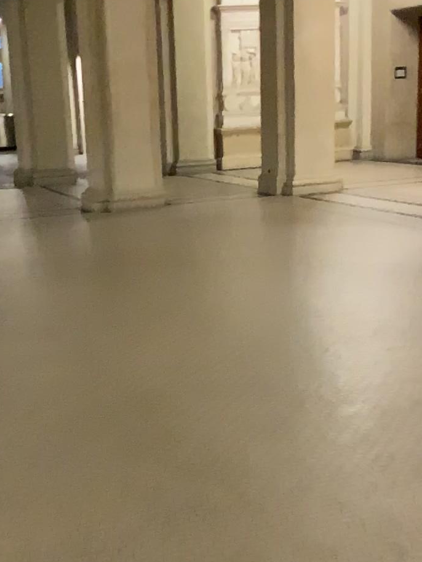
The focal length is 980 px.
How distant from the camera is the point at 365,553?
10.3ft

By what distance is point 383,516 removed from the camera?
3.41 metres

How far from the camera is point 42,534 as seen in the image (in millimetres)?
3359

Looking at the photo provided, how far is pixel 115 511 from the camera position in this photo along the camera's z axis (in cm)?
353

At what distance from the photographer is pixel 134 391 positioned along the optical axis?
16.0 feet

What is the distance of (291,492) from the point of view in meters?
3.64

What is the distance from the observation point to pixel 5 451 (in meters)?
4.15
